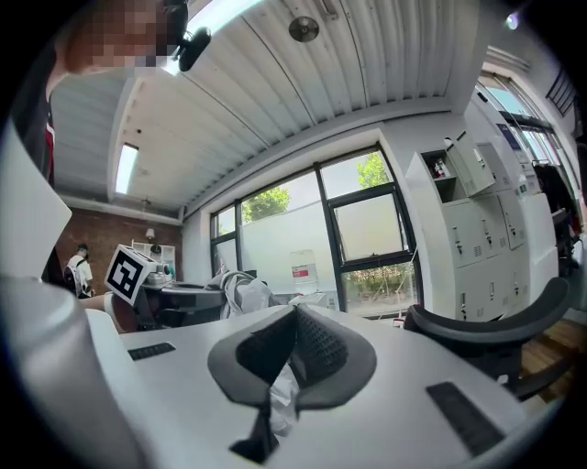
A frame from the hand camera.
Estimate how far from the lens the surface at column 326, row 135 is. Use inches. Around 64.5 inches.
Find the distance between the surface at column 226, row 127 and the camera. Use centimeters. Roughly 149.5 centimeters.
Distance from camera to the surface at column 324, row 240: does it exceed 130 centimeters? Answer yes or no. yes
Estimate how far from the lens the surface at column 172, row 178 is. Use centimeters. Roughly 211.2 centimeters from the viewpoint.
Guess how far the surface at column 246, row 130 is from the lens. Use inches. It's 63.6 inches away.
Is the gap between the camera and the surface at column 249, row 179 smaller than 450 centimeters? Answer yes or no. yes
